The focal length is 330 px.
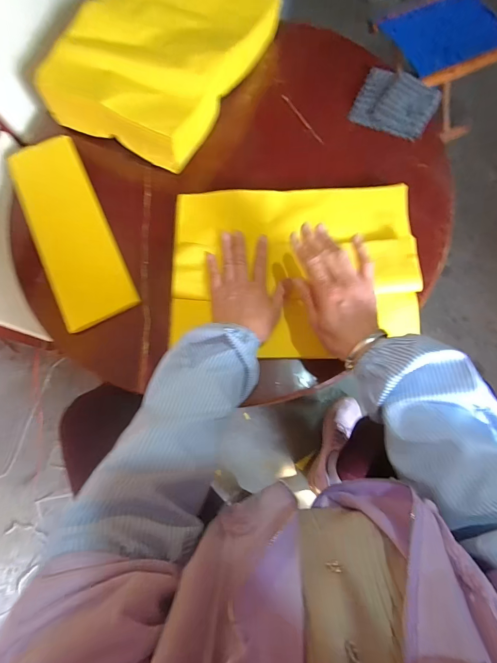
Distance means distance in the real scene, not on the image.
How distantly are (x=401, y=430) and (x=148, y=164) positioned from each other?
56.3cm

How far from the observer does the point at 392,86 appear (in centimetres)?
57.9

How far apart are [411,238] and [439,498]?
344 mm

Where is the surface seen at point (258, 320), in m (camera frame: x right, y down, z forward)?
(0.014, -0.015, 0.443)

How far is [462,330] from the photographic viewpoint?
97.8 cm

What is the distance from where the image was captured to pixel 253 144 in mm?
587

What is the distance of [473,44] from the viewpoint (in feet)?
2.907

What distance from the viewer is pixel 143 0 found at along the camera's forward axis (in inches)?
22.02

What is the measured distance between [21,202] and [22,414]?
0.690m

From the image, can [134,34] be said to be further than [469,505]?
Yes

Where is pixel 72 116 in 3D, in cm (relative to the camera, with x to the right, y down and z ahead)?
(-30.0, -36.6, 55.9)

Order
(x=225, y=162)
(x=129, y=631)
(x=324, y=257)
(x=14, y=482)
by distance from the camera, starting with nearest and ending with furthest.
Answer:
(x=129, y=631)
(x=324, y=257)
(x=225, y=162)
(x=14, y=482)

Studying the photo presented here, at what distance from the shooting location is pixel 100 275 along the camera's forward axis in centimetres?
51.6

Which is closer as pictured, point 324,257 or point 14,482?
point 324,257

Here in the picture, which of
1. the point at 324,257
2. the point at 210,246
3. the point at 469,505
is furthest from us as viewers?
the point at 210,246

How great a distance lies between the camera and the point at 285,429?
0.944m

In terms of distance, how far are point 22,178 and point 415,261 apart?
0.660 meters

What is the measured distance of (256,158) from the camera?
0.586 m

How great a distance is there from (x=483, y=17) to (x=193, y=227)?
3.386 feet

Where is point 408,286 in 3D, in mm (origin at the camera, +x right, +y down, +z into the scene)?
(227, -64, 467)

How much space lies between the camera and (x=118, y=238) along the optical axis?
21.13 inches

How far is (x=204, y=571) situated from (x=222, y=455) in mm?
720

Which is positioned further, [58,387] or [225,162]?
[58,387]
